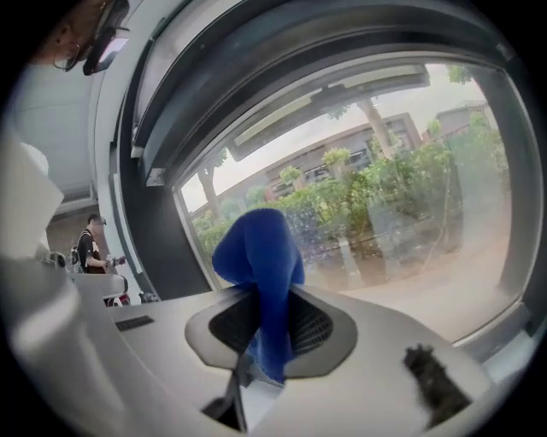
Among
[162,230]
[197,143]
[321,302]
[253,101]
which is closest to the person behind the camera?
[321,302]

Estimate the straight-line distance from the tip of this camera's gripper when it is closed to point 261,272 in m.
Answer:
0.020

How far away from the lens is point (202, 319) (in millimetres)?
47

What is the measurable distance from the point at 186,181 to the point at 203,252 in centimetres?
18.0

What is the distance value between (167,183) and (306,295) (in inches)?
13.71

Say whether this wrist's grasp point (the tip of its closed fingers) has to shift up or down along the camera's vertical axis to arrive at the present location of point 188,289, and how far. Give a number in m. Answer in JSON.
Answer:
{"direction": "down", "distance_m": 0.110}

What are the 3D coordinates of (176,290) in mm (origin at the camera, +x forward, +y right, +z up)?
(220, -216, -157)

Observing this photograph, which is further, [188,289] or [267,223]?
[188,289]

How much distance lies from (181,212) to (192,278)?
161mm

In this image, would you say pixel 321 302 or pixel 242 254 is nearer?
pixel 321 302

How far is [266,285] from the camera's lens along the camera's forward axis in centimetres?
8.7

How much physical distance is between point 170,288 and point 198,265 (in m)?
0.084

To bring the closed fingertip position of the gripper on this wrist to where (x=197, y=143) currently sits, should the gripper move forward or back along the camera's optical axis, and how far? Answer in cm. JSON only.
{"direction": "forward", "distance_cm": 7.1}

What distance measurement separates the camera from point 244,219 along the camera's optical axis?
107 mm

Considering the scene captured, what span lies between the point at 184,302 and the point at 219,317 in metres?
0.024

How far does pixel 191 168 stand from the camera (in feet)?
0.741

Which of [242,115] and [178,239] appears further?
[178,239]

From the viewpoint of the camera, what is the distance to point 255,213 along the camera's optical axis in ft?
0.351

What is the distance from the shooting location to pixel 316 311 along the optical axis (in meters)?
0.062

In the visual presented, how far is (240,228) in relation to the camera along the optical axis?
0.348 feet

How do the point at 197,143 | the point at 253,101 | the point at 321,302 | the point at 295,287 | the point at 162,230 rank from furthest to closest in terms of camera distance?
the point at 162,230
the point at 197,143
the point at 253,101
the point at 295,287
the point at 321,302

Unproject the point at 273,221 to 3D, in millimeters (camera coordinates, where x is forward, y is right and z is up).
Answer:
(105, -2, -2)

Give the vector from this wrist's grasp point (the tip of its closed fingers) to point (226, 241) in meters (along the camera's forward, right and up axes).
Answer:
(0.002, -0.035, 0.034)

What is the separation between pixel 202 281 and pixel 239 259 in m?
0.258

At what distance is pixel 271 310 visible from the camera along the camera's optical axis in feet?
0.278

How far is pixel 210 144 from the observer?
0.185m

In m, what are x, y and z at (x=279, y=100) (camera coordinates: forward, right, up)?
(0.138, 0.006, 0.161)
